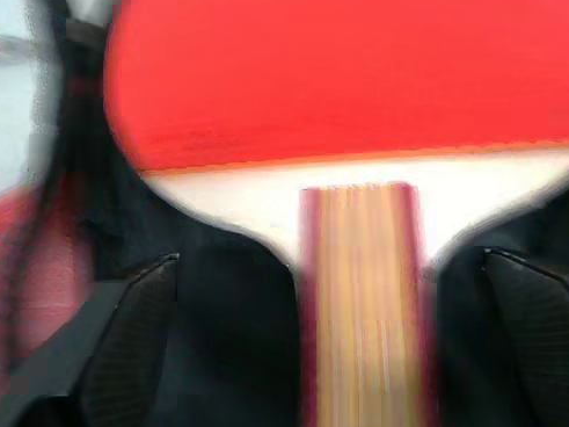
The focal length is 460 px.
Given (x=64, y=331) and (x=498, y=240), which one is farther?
(x=498, y=240)

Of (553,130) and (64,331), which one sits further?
(553,130)

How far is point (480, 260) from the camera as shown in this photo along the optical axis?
0.339ft

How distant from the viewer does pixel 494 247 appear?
10.2cm

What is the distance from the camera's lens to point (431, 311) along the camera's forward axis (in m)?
0.099

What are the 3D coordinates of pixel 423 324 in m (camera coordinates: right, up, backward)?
(0.029, -0.023, -0.094)

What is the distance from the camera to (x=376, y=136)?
117 millimetres

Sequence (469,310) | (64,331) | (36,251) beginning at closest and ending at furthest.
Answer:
(64,331) < (469,310) < (36,251)

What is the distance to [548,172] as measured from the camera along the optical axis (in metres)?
0.111

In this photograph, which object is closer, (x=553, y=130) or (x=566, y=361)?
(x=566, y=361)

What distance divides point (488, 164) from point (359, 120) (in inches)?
1.32

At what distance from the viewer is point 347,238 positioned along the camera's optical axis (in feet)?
0.344

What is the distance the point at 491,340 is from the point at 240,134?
0.256 feet

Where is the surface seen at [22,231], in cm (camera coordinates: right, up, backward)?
(-8.2, -0.6, -14.1)

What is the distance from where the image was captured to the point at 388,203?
0.355ft

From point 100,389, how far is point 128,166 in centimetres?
8.0

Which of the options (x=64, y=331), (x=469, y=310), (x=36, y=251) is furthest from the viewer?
(x=36, y=251)

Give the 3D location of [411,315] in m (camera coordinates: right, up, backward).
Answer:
(0.027, -0.021, -0.095)

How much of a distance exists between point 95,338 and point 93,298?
0.037 ft

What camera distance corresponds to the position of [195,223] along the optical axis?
0.117 m

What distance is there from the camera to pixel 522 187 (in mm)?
108

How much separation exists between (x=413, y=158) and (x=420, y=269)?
2.9 centimetres
